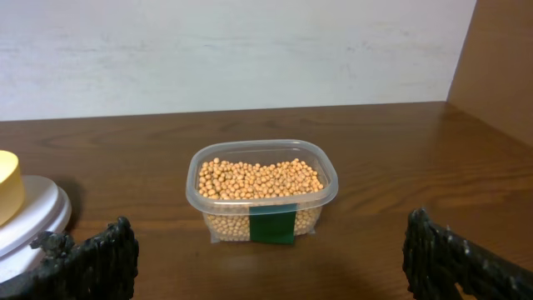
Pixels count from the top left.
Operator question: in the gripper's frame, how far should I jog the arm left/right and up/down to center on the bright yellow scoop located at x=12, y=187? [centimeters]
25.5 cm left, then 7.7 cm down
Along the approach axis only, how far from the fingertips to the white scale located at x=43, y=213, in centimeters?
15.8 cm
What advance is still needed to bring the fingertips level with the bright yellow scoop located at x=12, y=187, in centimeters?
15.5 cm
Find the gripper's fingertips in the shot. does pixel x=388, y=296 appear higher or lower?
lower
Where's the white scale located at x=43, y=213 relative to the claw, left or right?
left
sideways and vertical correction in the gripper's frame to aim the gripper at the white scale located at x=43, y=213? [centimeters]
23.7 cm left, then 11.1 cm down
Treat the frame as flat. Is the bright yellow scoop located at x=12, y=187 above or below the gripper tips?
above
